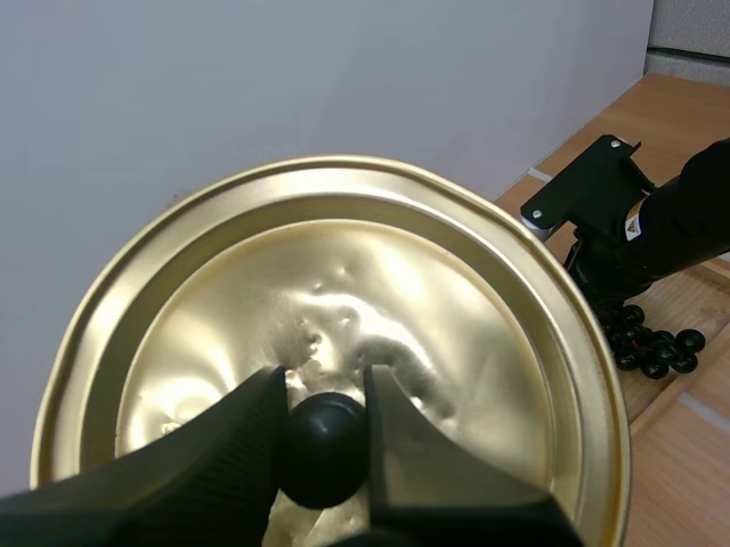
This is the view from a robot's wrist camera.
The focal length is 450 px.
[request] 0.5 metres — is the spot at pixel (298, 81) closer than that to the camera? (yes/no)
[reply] yes
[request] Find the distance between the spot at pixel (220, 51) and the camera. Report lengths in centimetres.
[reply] ~31.3 centimetres
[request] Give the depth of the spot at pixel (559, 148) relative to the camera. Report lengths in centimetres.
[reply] ~63.1 centimetres
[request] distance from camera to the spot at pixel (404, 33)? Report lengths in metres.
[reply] ~0.393 metres
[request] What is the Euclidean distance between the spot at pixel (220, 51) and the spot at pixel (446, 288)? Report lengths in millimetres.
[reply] ~270 millimetres
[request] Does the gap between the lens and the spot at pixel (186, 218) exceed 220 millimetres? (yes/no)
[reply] no
